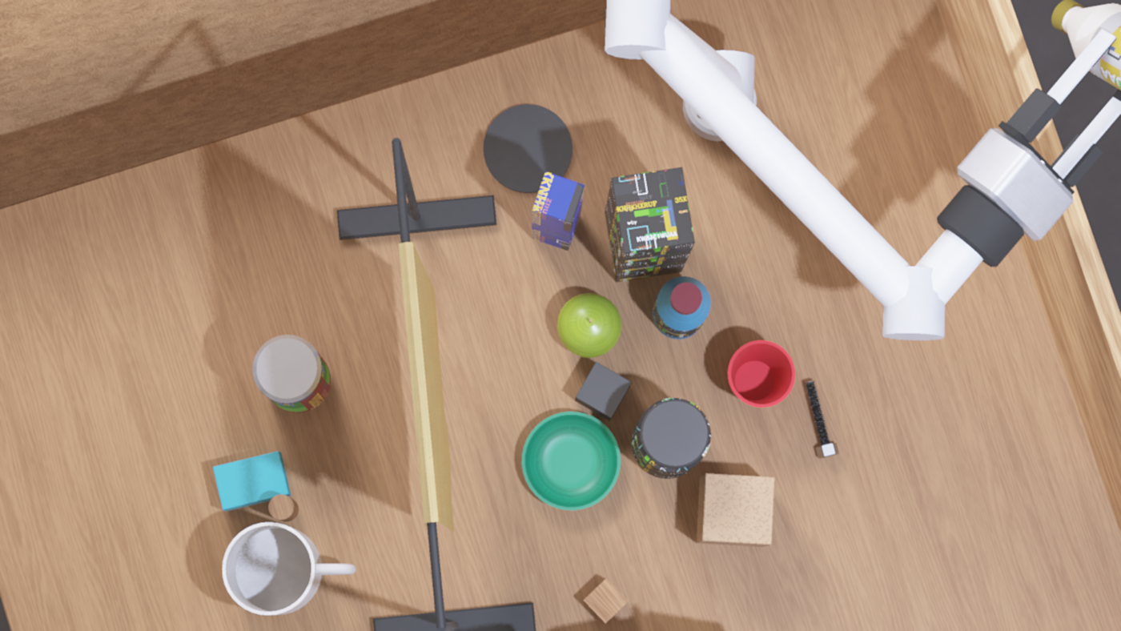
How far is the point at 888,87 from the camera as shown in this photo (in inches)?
98.83

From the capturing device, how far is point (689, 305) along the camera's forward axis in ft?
7.722

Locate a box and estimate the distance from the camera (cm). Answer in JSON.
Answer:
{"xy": [735, 510], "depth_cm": 237.0}

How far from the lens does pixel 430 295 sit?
2278 mm

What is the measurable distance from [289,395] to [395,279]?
0.658 ft

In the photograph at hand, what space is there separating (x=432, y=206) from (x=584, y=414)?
261 millimetres

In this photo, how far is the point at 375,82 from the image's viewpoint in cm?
304.7

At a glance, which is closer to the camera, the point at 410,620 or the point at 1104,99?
the point at 410,620

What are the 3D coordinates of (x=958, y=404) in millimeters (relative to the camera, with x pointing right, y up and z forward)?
(402, -90, 2472)

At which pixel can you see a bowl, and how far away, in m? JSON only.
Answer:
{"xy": [571, 460], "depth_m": 2.455}

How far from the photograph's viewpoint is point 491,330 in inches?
97.40

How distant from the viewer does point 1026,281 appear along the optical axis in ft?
8.163

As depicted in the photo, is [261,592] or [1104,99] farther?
[1104,99]

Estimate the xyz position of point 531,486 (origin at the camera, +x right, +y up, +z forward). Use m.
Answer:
(-0.029, -0.170, 2.434)

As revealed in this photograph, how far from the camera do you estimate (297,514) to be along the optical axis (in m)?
2.446

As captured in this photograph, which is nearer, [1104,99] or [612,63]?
[612,63]

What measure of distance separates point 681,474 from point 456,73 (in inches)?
18.62

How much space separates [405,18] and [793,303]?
0.608m

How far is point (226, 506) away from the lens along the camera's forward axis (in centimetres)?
241.9
